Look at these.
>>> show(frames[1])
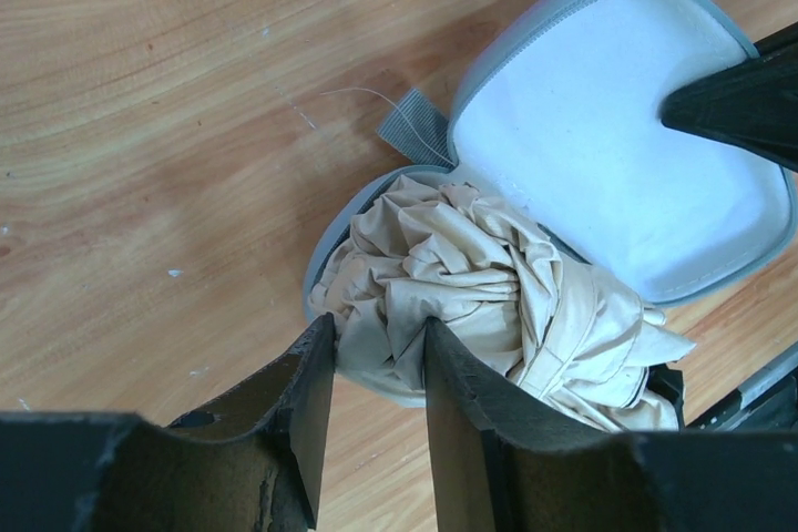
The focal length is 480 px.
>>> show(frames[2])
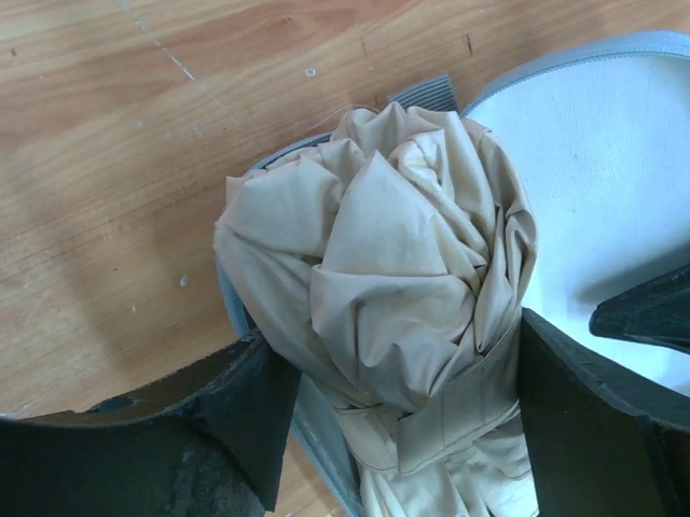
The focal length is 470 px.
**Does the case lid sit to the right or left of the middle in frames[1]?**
right

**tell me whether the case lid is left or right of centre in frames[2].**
right

